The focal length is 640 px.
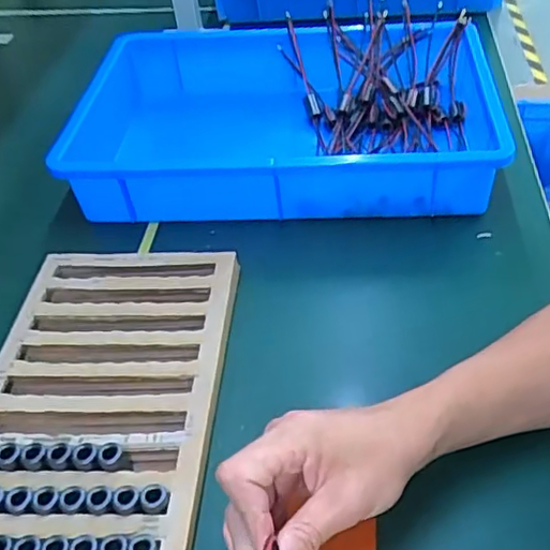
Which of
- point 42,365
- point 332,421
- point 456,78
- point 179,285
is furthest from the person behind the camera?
point 456,78

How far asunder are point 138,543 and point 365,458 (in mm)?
149

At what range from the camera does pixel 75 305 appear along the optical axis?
1.782ft

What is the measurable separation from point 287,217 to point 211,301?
14.0 cm

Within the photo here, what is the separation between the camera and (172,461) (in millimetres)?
443

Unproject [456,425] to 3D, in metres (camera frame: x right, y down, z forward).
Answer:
(0.111, 0.092, 0.381)

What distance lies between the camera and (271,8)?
924 millimetres

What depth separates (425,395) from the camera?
0.39 meters

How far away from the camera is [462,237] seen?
601 millimetres

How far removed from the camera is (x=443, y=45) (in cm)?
74.5

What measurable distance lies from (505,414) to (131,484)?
246 millimetres

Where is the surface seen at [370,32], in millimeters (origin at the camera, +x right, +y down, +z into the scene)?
(113, -284, 753)

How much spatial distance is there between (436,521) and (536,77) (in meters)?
2.10

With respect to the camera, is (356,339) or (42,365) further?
(356,339)

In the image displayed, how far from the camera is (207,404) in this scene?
46.0 centimetres

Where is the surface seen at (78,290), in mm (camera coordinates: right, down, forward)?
(-167, 13, 556)

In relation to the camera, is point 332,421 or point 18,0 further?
point 18,0

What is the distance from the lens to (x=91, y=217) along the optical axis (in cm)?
64.3

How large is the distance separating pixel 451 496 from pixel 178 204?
369 millimetres

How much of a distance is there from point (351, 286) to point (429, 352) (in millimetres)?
99

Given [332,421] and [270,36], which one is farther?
[270,36]

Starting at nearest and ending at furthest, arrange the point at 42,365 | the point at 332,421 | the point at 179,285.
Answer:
1. the point at 332,421
2. the point at 42,365
3. the point at 179,285

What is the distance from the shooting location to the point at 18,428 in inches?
18.60
